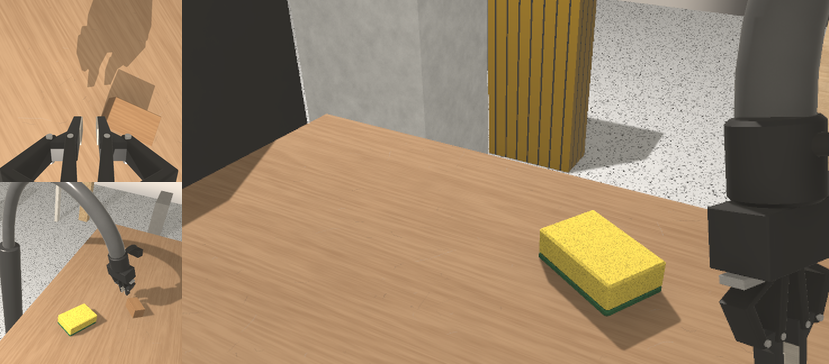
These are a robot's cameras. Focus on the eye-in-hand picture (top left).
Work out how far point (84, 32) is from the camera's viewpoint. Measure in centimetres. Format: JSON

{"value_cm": 18.6}

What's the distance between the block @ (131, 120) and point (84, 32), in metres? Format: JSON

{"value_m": 0.136}

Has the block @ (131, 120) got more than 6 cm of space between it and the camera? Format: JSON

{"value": true}

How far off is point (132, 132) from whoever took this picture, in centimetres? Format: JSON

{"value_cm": 14.4}

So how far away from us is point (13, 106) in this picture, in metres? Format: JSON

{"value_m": 0.164}

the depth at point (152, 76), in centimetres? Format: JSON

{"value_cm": 19.1}

